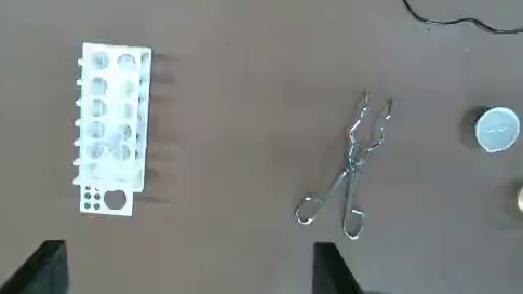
Determine the length of the white test-tube rack.

It measures roughly 22.3cm.

